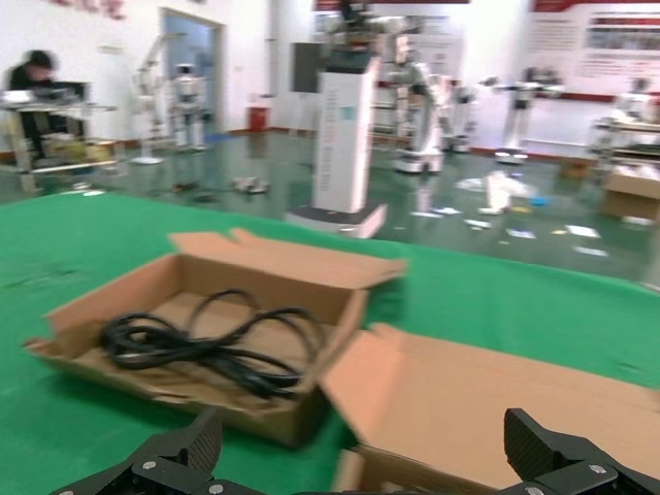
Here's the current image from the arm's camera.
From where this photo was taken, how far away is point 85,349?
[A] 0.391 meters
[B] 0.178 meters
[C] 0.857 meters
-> [A] 0.391 meters
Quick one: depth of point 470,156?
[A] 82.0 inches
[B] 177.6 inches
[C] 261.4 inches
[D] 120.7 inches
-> [C] 261.4 inches
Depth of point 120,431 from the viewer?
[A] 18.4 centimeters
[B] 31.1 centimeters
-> [B] 31.1 centimeters
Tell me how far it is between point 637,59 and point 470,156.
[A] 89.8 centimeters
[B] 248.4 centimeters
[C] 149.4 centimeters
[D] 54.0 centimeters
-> [B] 248.4 centimeters
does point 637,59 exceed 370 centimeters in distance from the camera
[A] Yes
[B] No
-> [A] Yes
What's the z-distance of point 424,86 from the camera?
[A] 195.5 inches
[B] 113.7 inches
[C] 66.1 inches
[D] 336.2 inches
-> [A] 195.5 inches
